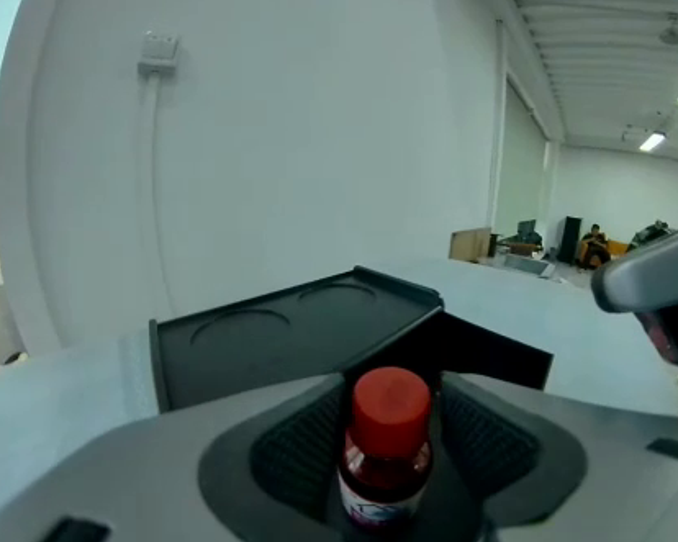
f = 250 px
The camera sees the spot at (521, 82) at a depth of 1.68 m.
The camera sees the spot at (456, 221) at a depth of 1.27 m.
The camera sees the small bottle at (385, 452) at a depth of 0.08 m.
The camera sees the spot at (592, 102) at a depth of 1.73 m.
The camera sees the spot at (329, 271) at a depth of 0.82 m.
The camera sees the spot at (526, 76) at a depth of 1.60 m.
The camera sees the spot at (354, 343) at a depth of 0.19 m.
